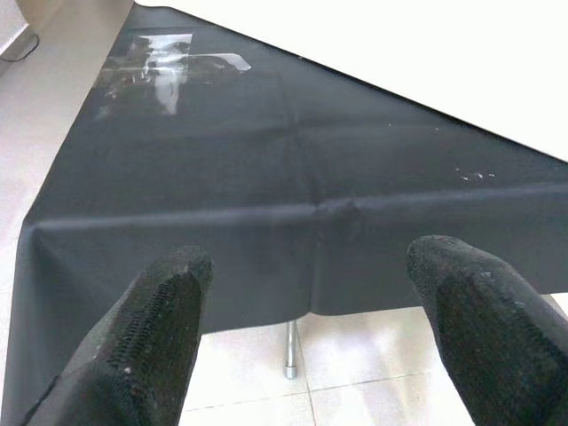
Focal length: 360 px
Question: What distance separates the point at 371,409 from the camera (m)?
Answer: Its depth is about 0.754 metres.

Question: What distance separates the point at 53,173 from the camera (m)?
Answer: Its depth is about 0.287 metres.

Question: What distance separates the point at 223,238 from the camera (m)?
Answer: Its depth is about 0.263 metres.

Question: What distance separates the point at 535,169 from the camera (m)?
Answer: Its depth is about 0.286 metres.

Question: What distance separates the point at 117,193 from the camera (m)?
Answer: Its depth is about 0.270 metres.

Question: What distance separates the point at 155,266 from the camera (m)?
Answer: Its depth is about 0.082 metres.

